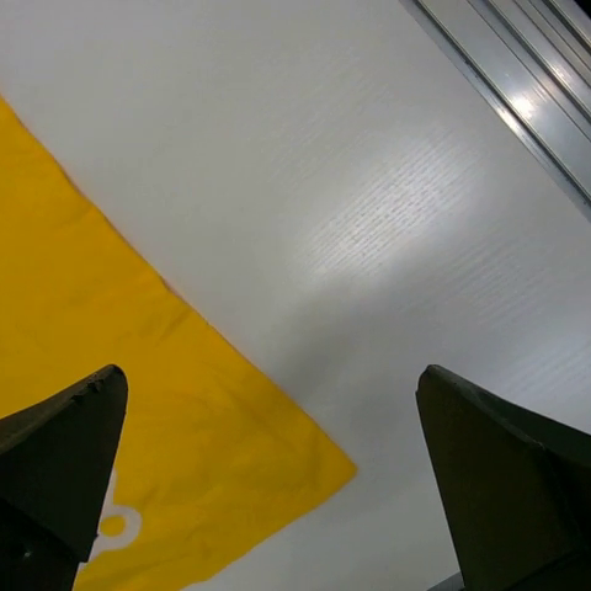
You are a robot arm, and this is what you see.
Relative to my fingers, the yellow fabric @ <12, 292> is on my left.
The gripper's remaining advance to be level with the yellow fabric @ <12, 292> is 0.164 m.
